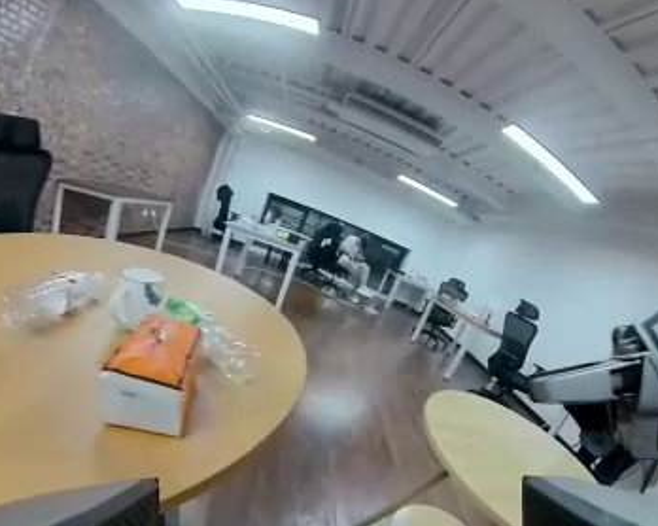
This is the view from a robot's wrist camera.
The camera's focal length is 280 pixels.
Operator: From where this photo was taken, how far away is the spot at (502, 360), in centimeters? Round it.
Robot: 247
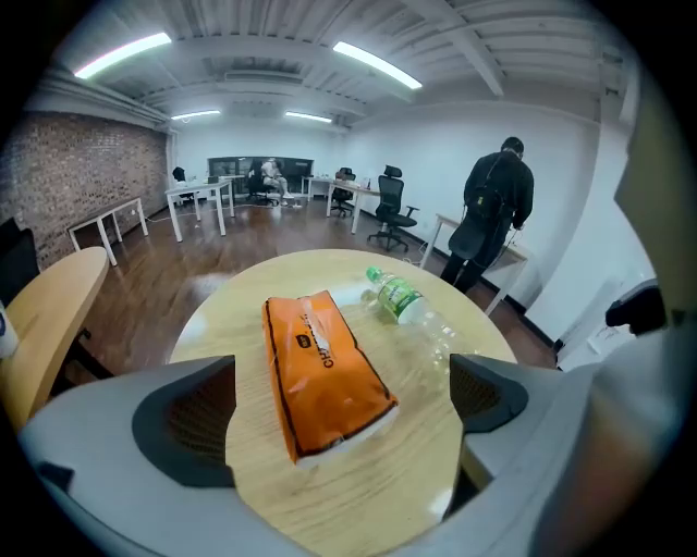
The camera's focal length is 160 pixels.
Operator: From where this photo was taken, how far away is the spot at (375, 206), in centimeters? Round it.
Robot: 396
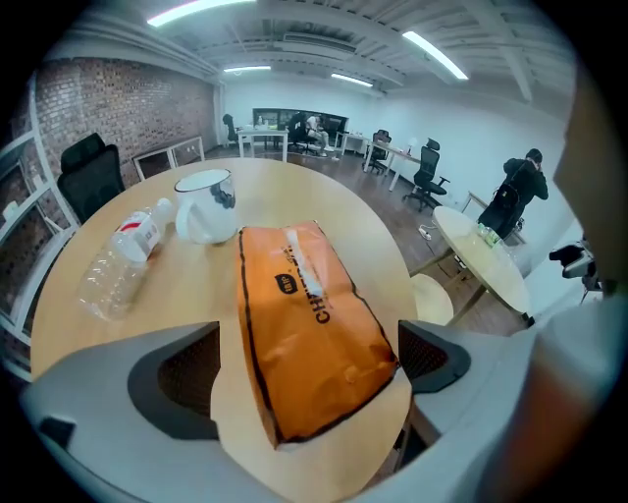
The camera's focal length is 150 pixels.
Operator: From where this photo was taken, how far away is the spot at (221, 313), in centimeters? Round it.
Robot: 14
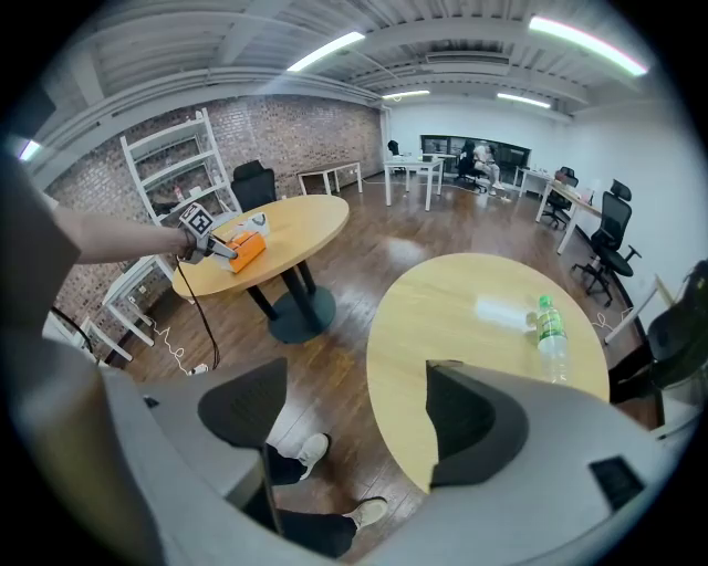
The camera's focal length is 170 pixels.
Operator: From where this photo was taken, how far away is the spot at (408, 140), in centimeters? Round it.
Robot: 450
